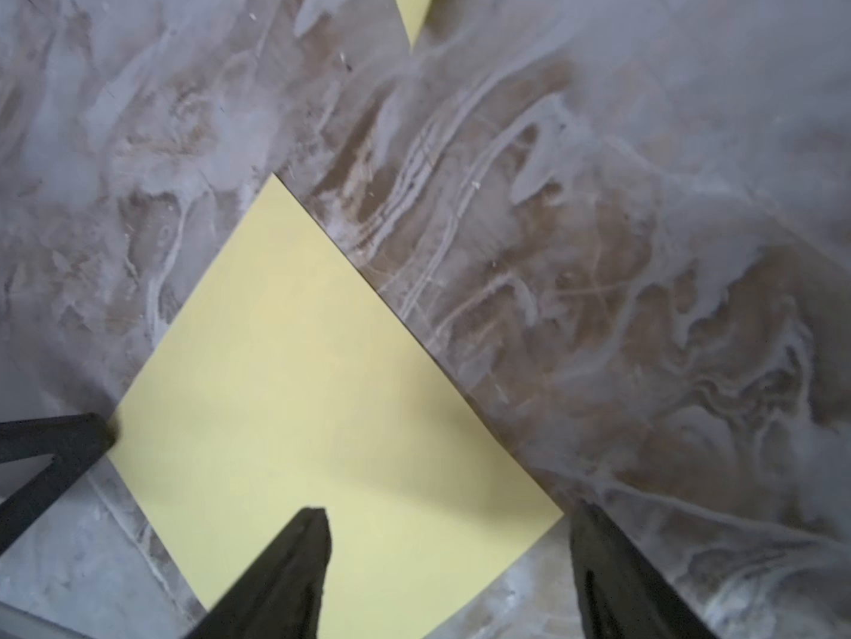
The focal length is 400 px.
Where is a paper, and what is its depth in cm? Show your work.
Location: (289, 403)
Opposite edges: (177, 316), (439, 623)
Size in the image = √((439 - 177)² + (623 - 316)²) = 404 px
Actual size ≈ 14.5 cm
Distance = focal length · actual size / size in the image = 400 · 14.5 / 404 = 14.4 cm
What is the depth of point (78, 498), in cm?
18.8
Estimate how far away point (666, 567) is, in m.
0.113
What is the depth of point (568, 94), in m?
0.114
